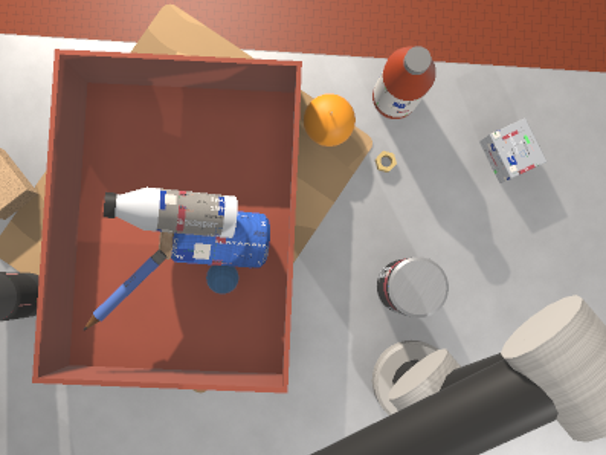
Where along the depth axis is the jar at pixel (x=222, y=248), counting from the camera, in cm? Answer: It's about 83.9 centimetres away.
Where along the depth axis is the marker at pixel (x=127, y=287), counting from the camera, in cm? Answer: It's about 81.7 centimetres away.
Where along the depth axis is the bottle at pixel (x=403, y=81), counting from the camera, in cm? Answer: It's about 81.3 centimetres away.
